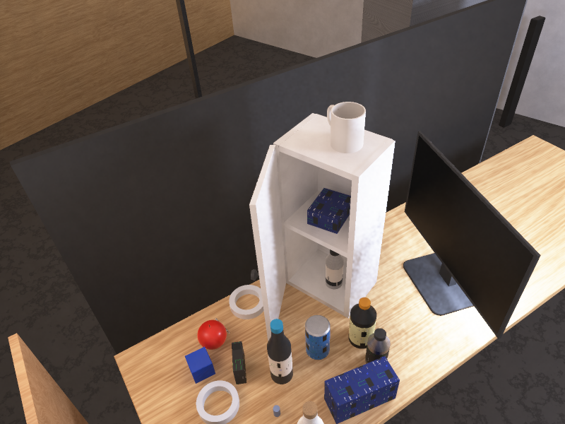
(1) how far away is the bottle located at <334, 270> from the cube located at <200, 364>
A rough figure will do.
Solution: about 0.5 m
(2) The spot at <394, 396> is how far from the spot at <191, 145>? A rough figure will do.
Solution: about 0.9 m
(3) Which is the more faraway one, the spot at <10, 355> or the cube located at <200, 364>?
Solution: the spot at <10, 355>
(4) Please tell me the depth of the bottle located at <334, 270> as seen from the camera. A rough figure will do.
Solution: about 1.3 m
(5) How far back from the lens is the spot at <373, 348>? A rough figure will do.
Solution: about 1.2 m
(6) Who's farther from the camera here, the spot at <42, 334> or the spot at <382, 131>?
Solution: the spot at <42, 334>
